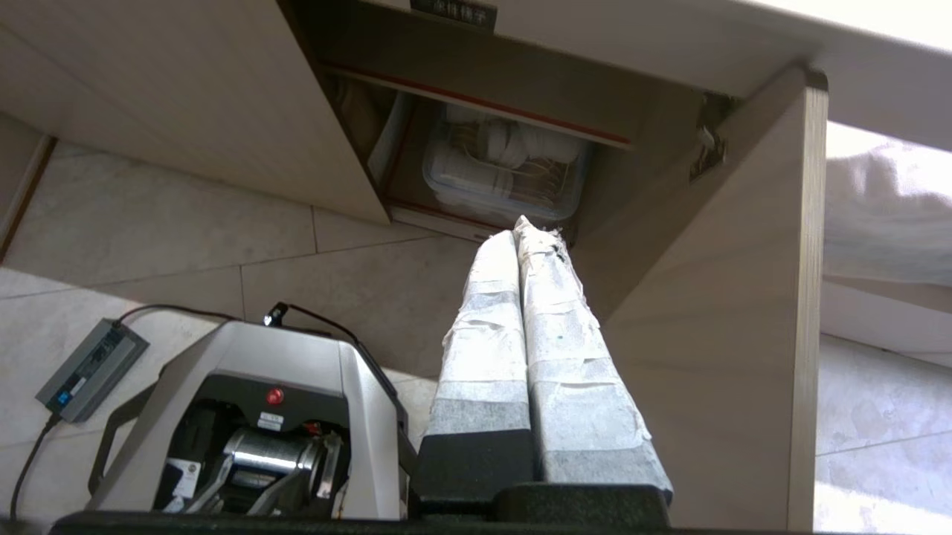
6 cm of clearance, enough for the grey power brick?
no
